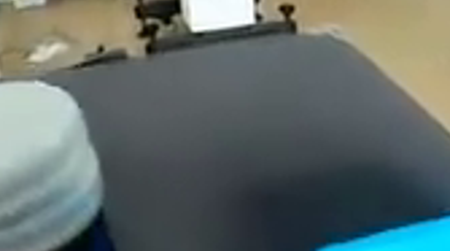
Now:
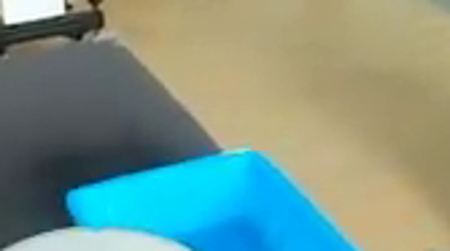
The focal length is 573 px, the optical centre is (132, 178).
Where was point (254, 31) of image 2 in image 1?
out of view
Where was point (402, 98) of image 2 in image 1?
out of view
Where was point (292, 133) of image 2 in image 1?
out of view
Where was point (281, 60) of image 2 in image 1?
out of view
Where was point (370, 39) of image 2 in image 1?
out of view
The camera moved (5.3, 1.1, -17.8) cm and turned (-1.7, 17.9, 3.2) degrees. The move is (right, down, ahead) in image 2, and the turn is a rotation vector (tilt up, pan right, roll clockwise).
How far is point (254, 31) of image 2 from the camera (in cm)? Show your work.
In image 1: out of view, so can't triangulate
Depth by eye ≈ 284.9 cm
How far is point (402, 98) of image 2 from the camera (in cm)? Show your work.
In image 1: out of view, so can't triangulate
Depth by eye ≈ 227.7 cm
